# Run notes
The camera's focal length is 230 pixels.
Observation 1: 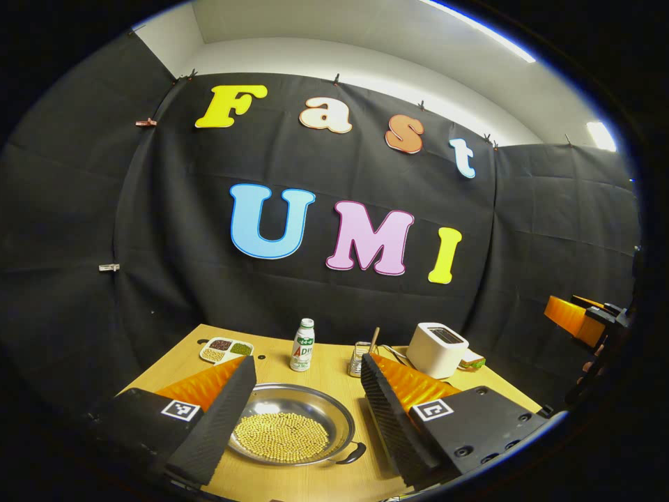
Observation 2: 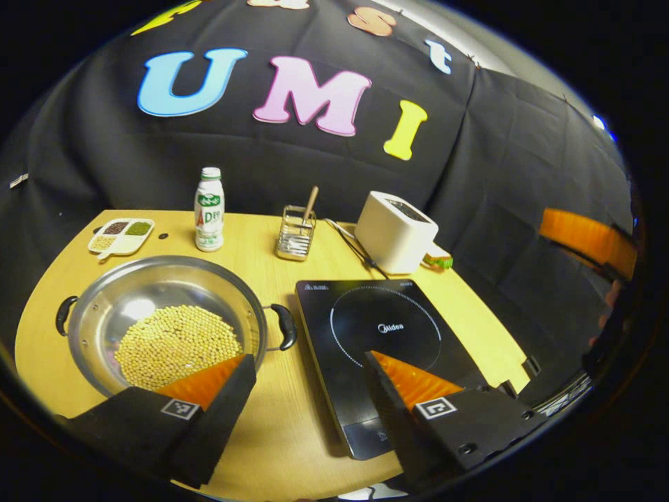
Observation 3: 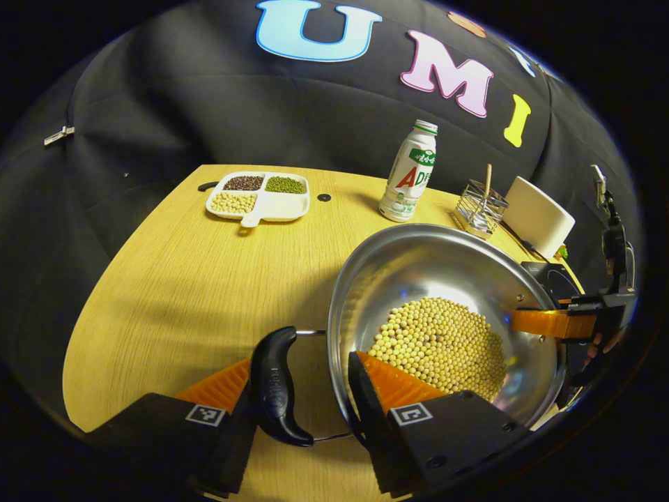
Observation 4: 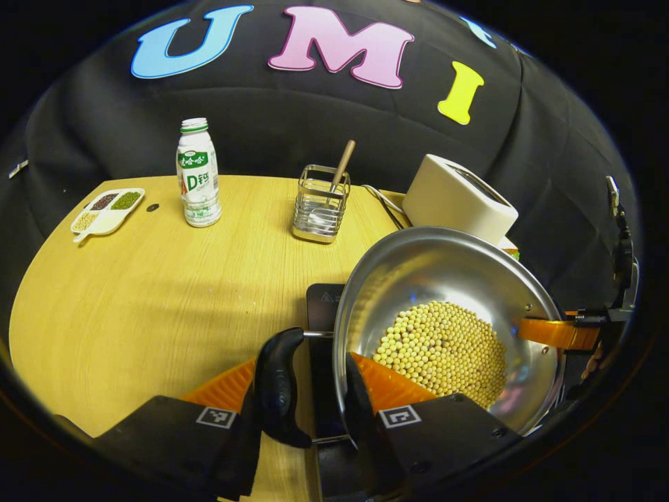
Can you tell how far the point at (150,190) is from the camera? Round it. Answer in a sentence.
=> The z-distance from the camera to the point at (150,190) is 15 inches.
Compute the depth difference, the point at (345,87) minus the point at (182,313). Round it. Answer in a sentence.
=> Along the depth axis, the point at (345,87) lies beyond the point at (182,313) by 9 inches.
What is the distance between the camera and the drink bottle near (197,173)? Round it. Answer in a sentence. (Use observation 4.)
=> Measured from the camera, the drink bottle near (197,173) is 10 inches away.
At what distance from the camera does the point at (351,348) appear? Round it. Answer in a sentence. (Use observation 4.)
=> The point at (351,348) appears at a camera distance of 6 inches.
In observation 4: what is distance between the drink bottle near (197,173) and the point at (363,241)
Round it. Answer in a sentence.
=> The estimated distance from the point at (363,241) to the drink bottle near (197,173) is 12 inches.
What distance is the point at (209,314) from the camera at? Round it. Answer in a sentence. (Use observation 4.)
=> The point at (209,314) sits 9 inches from the camera.
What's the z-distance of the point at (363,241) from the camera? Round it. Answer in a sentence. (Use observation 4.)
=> The camera sees the point at (363,241) at a depth of 15 inches.
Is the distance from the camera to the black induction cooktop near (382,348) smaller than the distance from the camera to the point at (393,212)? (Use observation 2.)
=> Yes
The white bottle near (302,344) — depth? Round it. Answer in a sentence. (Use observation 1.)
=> In camera coordinates, the white bottle near (302,344) has a depth of 23 inches.
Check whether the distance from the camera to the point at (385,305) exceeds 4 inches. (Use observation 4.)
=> Yes
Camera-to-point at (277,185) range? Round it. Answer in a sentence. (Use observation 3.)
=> The point at (277,185) lies at roughly 15 inches from the camera.
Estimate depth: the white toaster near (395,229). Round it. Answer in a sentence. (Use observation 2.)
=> Looking through the camera, the white toaster near (395,229) is about 20 inches away.
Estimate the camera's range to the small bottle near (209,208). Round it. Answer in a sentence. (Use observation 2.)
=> The distance from the camera to the small bottle near (209,208) is 15 inches.
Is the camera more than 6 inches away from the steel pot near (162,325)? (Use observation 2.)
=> Yes
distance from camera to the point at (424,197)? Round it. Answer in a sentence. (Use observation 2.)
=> The photo places the point at (424,197) at a depth of 38 inches.
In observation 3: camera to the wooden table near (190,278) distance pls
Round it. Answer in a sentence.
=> The estimated depth of the wooden table near (190,278) from the camera is 8 inches.
